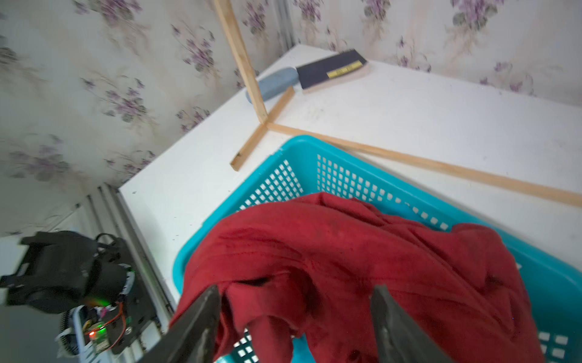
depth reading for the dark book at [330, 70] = 57.3 cm
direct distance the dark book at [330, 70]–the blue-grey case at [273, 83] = 16.4 cm
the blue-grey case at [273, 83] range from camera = 57.2 cm
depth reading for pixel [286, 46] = 77.0 cm
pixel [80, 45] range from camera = 42.2 cm
